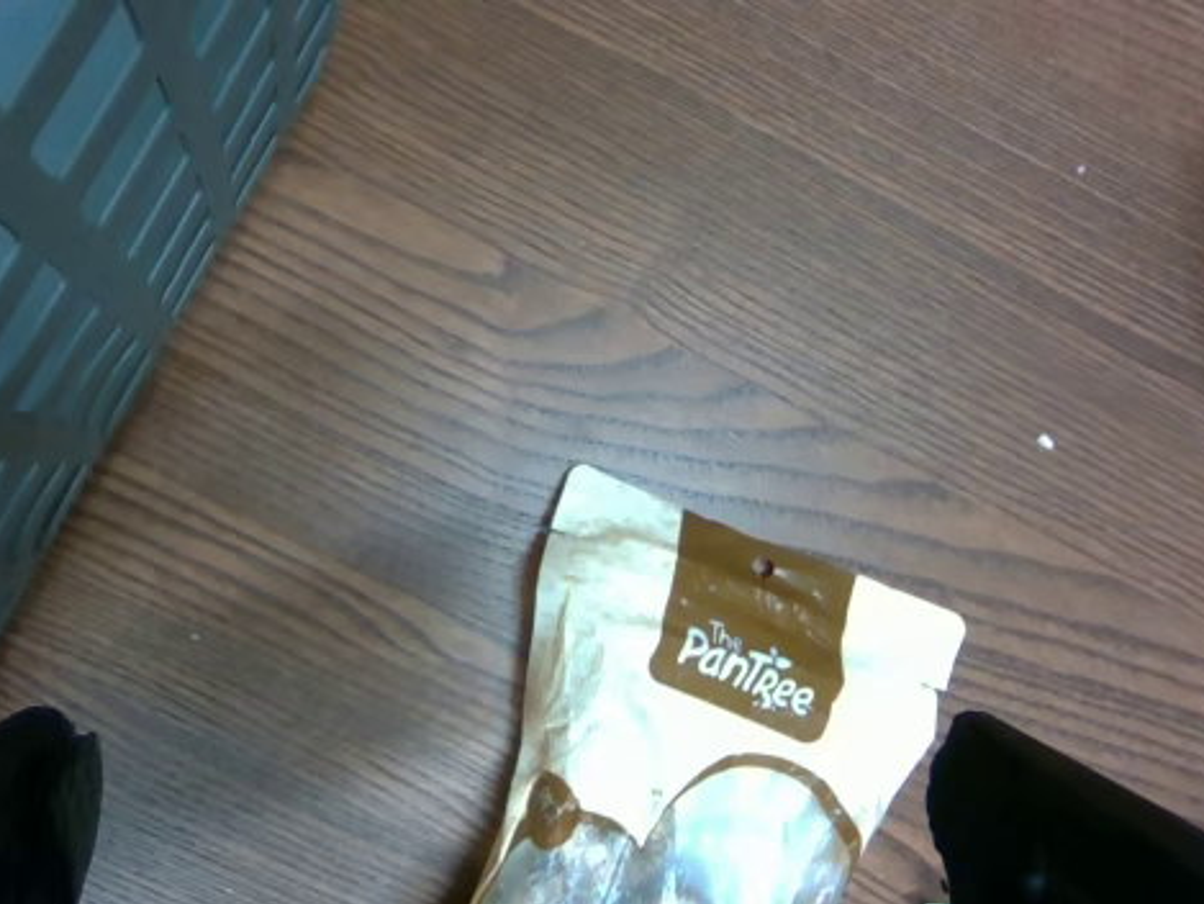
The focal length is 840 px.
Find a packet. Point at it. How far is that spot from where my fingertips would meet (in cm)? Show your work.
Where the fingertips would meet: pixel (479, 759), depth ≈ 9.5 cm
Packet: pixel (743, 669), depth ≈ 27.7 cm
Forward = object depth - fingertip depth = 27.7 - 9.5 = 18.2 cm
Right of the fingertips ≈ 8.6 cm
Down from the fingertips ≈ 3.4 cm
Distance = √(forward² + right² + down²) = √(18.2² + 8.6² + 3.4²) = 20.4 cm
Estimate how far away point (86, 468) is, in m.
0.25
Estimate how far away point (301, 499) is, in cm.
28.4
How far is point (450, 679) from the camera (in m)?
0.29
